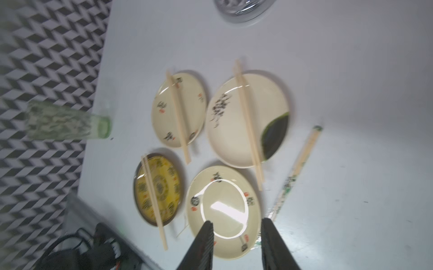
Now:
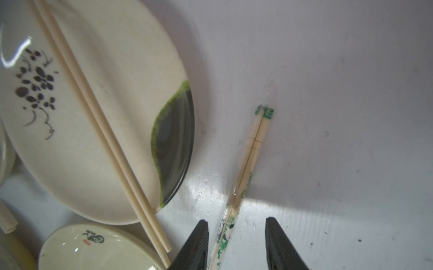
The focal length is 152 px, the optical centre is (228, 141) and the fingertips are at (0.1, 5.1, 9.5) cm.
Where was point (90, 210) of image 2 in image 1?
[227, 159]
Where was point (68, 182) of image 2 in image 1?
[219, 146]
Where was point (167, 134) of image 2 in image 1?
[271, 132]
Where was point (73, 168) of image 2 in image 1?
[222, 141]
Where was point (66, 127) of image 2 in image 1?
[223, 124]
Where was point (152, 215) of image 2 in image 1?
[259, 164]
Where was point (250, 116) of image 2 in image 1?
[311, 129]
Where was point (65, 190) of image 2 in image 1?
[218, 149]
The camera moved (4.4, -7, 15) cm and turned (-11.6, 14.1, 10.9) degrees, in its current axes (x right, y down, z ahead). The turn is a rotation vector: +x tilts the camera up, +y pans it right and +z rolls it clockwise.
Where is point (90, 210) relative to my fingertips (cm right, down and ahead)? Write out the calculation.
Match in image 1: (227, 159)
Lens distortion: small
Corrected for the turn = (227, 159) rotated by (11.6, -14.1, -10.9) degrees = (190, 132)
Shift in x = 190 - 90 = 100 px
Pixels from centre = 190 - 228 = -38 px
Depth = (focal length × move right - pixels from centre × move ahead) / shift = (152 × 4.4 - (-38) × 15) / 100 = (668.8 - (-570)) / 100 = 1238.8 / 100 = 12.4 cm
Right of the camera ≈ -11.4 cm
Down from the camera ≈ 5.3 cm
From the fingertips = (right, down, depth) - fingertips = (-11.4, 5.3, 12.4) - (0.1, 5.1, 9.5) = (-11.5, 0.2, 2.9) cm
If I closed now, would that point be between the fingertips? no
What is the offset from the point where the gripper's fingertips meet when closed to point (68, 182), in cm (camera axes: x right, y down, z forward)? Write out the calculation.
Match in image 1: (219, 146)
Lens distortion: small
Corrected for the turn = (219, 146) rotated by (11.6, -14.1, -10.9) degrees = (178, 120)
Shift in x = 178 - 68 = 110 px
Pixels from centre = 178 - 228 = -50 px
Depth = (focal length × move right - pixels from centre × move ahead) / shift = (152 × 4.4 - (-50) × 15) / 110 = (668.8 - (-750)) / 110 = 1418.8 / 110 = 12.9 cm
Right of the camera ≈ -13.8 cm
Down from the camera ≈ 3.3 cm
From the fingertips = (right, down, depth) - fingertips = (-13.8, 3.3, 12.9) - (0.1, 5.1, 9.5) = (-13.9, -1.8, 3.4) cm
If I closed now, would that point be between the fingertips? no
